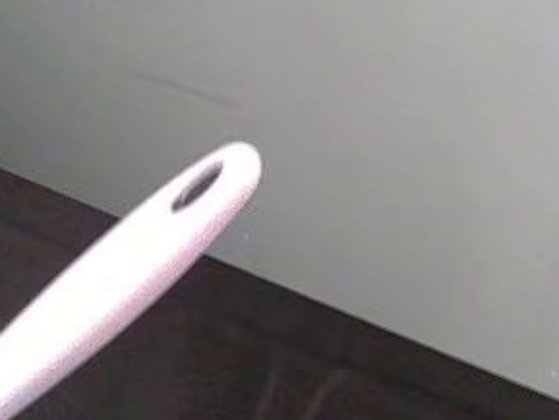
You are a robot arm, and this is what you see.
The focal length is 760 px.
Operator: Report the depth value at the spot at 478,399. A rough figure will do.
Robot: 35 centimeters.
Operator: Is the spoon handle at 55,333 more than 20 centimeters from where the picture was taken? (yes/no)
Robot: No.
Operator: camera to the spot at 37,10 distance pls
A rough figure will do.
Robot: 71 centimeters.
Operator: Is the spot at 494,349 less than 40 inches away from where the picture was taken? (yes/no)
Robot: Yes.
